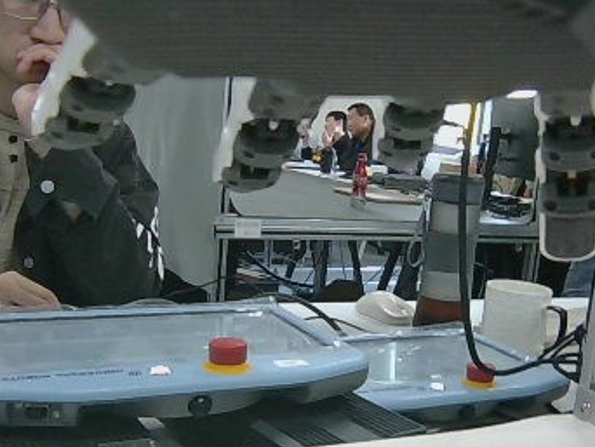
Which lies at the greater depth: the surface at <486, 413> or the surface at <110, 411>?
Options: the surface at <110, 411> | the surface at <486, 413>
the surface at <486, 413>
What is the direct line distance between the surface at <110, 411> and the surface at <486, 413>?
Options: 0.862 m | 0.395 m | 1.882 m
0.395 m
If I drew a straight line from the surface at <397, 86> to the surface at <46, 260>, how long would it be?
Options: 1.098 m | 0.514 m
1.098 m
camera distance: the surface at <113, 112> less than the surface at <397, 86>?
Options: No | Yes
No
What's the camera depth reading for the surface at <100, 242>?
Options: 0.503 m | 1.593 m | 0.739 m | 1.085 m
1.085 m
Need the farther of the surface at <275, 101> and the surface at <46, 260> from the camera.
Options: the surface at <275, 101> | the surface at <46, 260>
the surface at <46, 260>
